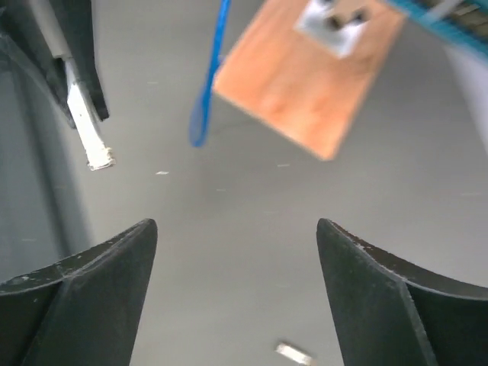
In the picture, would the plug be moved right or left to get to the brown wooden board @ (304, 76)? Right.
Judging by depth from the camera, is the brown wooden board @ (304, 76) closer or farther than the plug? Farther.
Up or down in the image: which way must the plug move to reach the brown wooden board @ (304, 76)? Up.
